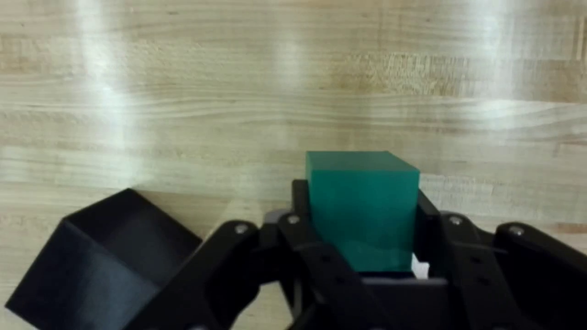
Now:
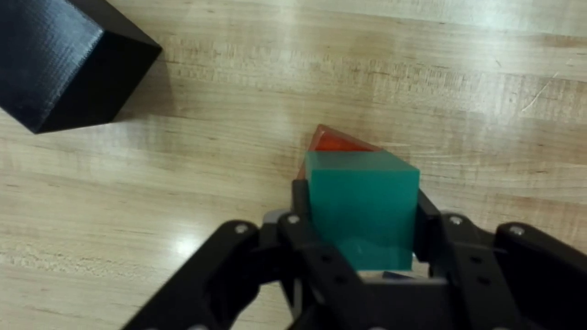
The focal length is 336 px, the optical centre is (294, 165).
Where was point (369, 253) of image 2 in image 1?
moved
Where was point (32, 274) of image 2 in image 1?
out of view
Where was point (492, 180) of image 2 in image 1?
out of view
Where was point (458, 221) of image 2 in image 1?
on the gripper
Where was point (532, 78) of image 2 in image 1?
hidden
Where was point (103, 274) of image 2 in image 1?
out of view
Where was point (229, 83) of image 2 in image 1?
hidden
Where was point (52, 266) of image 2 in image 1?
out of view
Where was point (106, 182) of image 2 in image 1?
out of view
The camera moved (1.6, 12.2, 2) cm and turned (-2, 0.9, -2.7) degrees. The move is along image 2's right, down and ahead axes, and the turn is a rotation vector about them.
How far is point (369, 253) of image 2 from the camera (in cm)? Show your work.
Match in image 1: it moved, so can't triangulate
Depth: about 14.3 cm
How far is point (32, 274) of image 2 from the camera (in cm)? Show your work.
Match in image 1: out of view, so can't triangulate
Depth: about 26.7 cm
